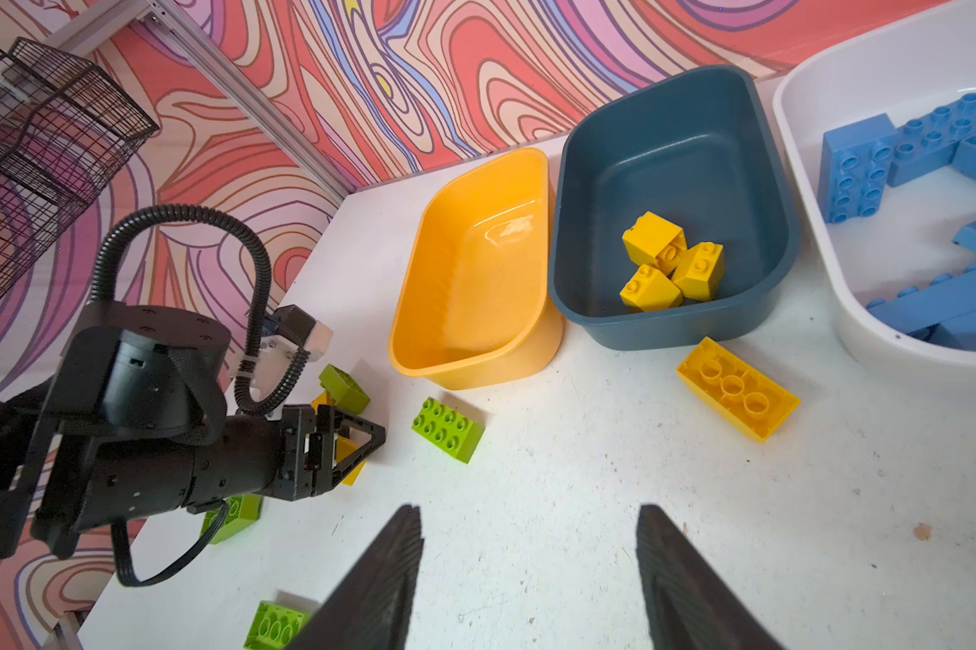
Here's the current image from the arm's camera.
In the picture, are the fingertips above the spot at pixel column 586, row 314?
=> no
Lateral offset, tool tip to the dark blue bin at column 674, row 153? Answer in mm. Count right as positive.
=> 162
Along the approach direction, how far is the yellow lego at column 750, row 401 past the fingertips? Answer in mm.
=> 119
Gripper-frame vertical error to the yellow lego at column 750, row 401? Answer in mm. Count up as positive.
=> -62
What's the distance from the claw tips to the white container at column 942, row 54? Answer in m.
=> 0.41
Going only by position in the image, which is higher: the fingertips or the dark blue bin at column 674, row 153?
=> the dark blue bin at column 674, row 153
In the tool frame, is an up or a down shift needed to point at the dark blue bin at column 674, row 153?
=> up
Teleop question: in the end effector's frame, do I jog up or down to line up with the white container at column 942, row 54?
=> up
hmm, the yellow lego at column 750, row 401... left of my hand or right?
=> right
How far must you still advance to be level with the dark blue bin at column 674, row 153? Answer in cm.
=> 35
